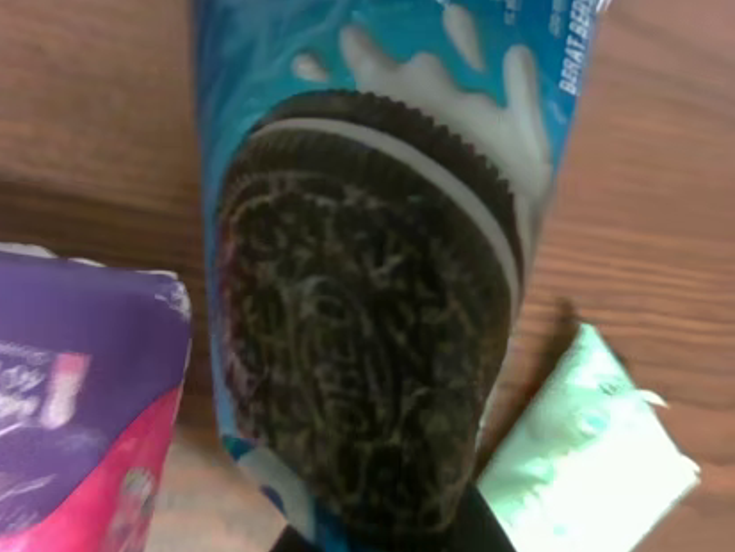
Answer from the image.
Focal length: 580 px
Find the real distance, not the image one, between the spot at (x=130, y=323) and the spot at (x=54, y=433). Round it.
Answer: About 1 inch.
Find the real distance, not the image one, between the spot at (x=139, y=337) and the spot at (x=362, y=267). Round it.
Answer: About 4 inches.
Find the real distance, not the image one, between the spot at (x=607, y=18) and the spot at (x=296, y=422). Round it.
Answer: About 11 inches.
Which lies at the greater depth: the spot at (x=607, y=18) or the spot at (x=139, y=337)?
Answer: The spot at (x=607, y=18).
